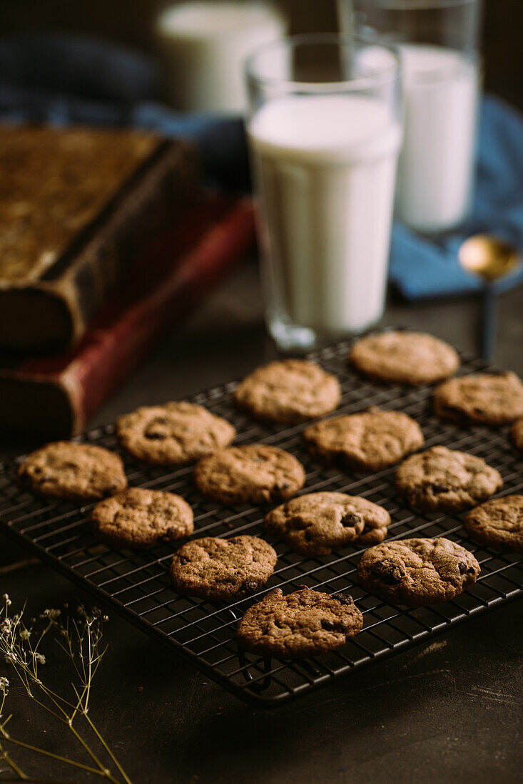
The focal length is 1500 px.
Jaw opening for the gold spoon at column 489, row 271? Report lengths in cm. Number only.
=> 3.0
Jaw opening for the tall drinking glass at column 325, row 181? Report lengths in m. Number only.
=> 0.069
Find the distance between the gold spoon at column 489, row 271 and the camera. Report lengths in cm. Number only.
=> 82.6
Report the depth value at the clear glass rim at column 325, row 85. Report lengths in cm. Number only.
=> 72.6
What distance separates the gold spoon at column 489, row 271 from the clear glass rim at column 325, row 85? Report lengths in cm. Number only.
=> 16.0
